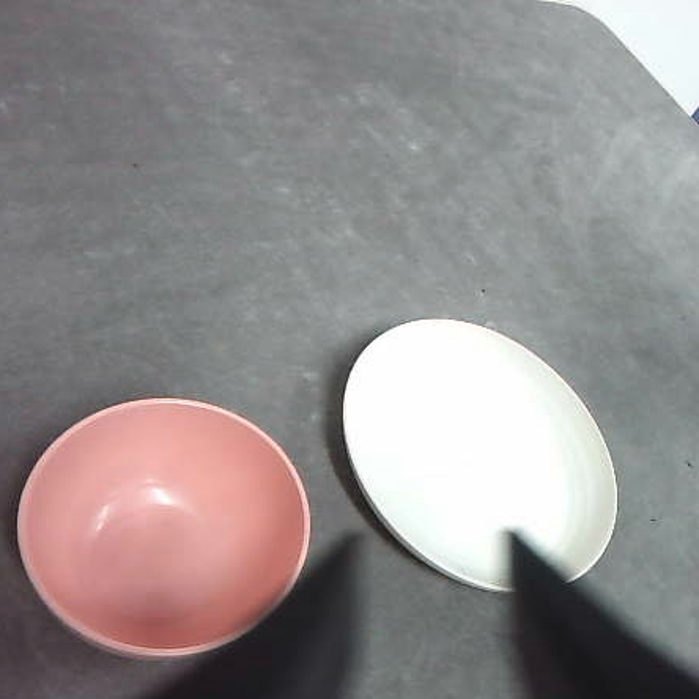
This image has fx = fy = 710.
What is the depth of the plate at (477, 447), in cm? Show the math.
Physical size ≈ 19.7 cm
Opposite edges: (371, 343), (585, 573)
Size in the image = √((585 − 371)² + (573 − 343)²) = 314 px
Depth = focal length × physical size ÷ size in the image = 710 × 19.7 ÷ 314 = 44.5 cm
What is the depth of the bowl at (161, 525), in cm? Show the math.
Physical size ≈ 11.6 cm
Opposite edges: (163, 399), (163, 657)
Size in the image = 657 − 399 = 258 px
Depth = focal length × physical size ÷ size in the image = 710 × 11.6 ÷ 258 = 31.9 cm
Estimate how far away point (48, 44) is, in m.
0.525
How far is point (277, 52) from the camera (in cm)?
65.6
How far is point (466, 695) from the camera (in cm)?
38.2
